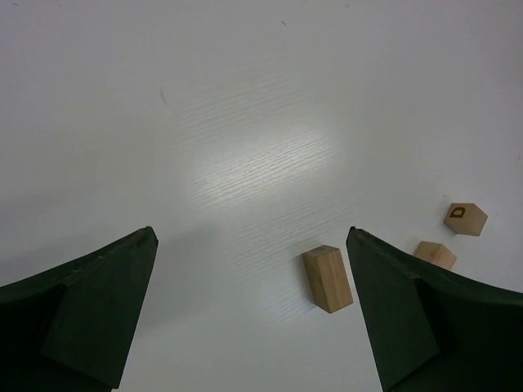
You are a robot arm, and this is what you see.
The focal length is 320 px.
On the horizontal interval spanning the centers of the upright block at (x=328, y=278) and the lettered cube at (x=466, y=219), which end, right or left, is the lettered cube at (x=466, y=219) at?
Right
To guide a person at the camera from the lettered cube at (x=466, y=219) to the upright block at (x=328, y=278), do I say go right or left?
Left
